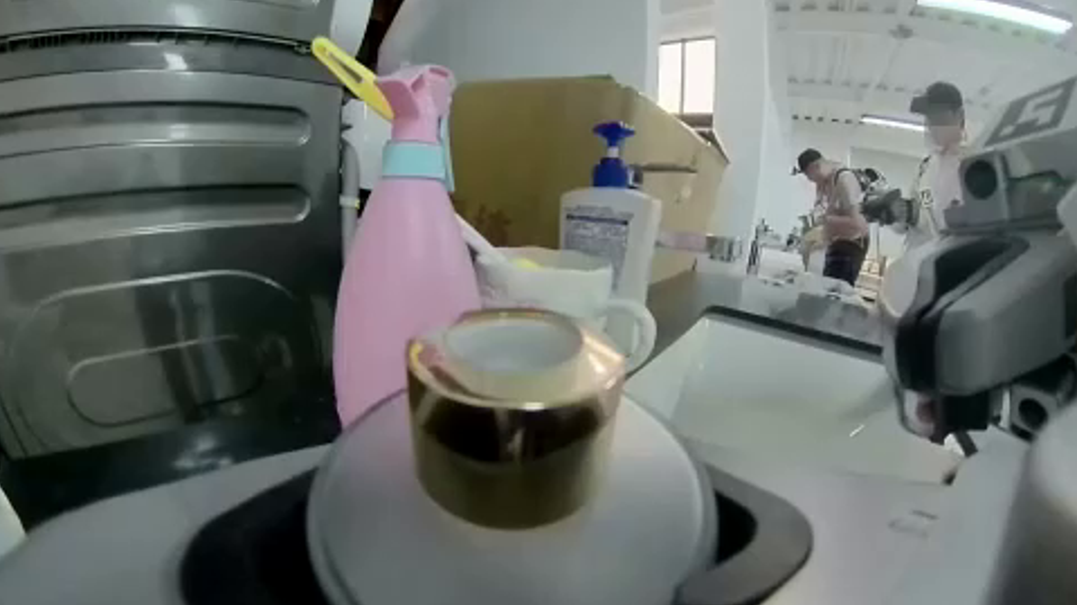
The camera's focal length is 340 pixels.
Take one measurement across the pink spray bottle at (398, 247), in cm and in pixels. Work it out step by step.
Actual size: about 5.7 cm
Edges: (351, 243), (469, 254)
Size in pixels = sqrt((469 - 351)^2 + (254 - 243)^2) = 119 px
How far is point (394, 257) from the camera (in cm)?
14.5
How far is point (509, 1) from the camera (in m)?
1.136
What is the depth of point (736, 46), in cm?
126.4
